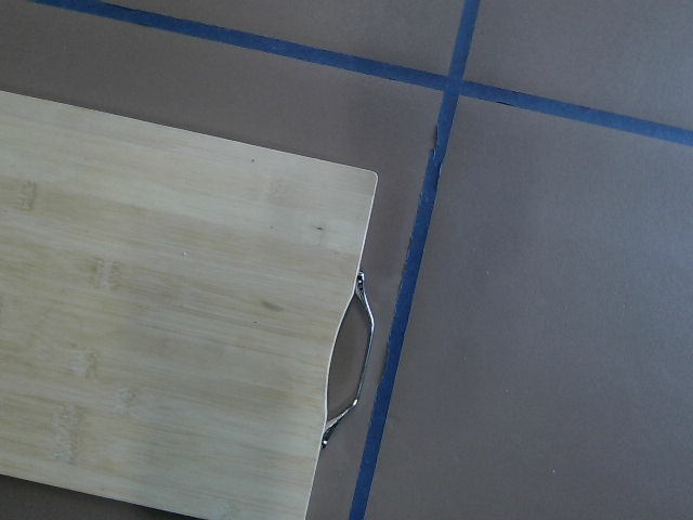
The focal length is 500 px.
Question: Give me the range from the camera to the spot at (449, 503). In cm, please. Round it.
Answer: Approximately 33 cm.

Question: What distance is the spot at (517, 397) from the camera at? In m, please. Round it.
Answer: Approximately 0.34 m.

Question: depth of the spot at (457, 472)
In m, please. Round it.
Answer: Approximately 0.33 m.

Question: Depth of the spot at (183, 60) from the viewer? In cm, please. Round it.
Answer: Approximately 34 cm.

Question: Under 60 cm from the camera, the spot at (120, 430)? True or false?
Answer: True.

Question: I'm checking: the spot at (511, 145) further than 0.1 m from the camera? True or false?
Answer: True.

